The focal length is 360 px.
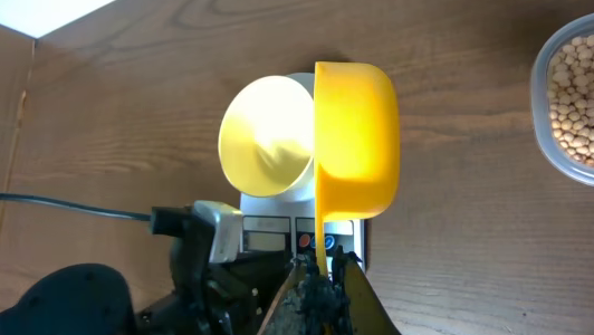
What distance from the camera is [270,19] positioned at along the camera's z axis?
48.5 cm

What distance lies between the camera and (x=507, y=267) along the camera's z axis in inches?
11.60

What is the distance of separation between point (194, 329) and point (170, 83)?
1.356ft

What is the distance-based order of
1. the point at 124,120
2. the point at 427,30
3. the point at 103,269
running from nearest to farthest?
the point at 103,269 → the point at 427,30 → the point at 124,120

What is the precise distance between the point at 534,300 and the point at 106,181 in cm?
62.9

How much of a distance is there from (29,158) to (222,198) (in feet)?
1.926

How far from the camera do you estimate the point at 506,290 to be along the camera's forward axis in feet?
0.959

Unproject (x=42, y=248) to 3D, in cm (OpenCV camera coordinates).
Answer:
(-48.2, 15.3, 71.4)

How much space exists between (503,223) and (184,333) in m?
0.272

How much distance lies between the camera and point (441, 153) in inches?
13.28

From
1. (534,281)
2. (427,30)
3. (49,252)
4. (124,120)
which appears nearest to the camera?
(534,281)

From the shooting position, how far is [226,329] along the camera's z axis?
283 millimetres

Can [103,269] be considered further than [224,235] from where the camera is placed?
No

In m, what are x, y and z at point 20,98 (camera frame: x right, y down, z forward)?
(-0.646, -0.162, 0.873)

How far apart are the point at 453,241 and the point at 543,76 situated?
156 mm

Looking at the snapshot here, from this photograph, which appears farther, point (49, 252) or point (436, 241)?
point (49, 252)

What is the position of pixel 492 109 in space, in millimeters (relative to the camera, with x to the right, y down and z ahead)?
(179, -52, 318)

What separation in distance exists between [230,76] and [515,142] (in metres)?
0.365

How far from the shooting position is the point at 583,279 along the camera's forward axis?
266 mm

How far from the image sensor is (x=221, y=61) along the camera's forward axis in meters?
0.524

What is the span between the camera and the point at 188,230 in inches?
11.21

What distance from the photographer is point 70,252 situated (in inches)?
25.91

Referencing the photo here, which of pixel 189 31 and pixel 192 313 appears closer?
pixel 192 313
